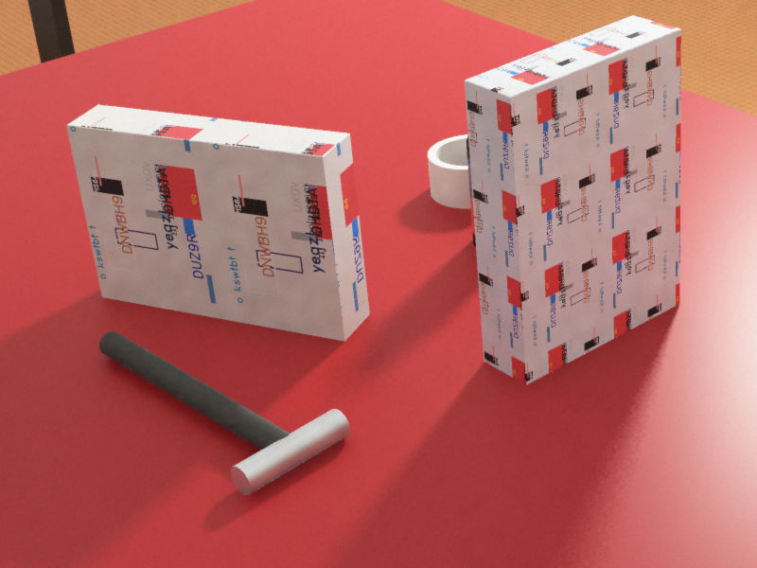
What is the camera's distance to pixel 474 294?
1.520 metres

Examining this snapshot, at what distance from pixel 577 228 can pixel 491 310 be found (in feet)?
0.354

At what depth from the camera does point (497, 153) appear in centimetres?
127.5

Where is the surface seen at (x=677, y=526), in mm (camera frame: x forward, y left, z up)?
(1175, -231, -188)

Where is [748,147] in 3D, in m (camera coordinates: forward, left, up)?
(1.762, -0.428, 0.159)

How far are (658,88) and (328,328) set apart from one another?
38.5 centimetres

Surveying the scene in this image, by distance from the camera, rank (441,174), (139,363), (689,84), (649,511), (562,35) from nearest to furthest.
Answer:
(649,511) → (139,363) → (441,174) → (689,84) → (562,35)

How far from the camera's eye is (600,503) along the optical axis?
1210 mm

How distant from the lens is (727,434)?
1274 millimetres

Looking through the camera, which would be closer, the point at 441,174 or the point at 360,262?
the point at 360,262

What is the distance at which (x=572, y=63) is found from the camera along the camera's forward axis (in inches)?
50.50

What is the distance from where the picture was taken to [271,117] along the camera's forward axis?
6.474 feet

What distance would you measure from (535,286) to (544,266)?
0.019m

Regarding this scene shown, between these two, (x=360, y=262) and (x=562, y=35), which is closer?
(x=360, y=262)

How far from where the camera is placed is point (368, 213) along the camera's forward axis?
1.702m

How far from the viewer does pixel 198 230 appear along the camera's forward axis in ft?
4.855

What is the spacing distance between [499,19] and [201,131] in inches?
139.05

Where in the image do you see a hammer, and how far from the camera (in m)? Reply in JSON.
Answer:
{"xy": [233, 417], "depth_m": 1.326}
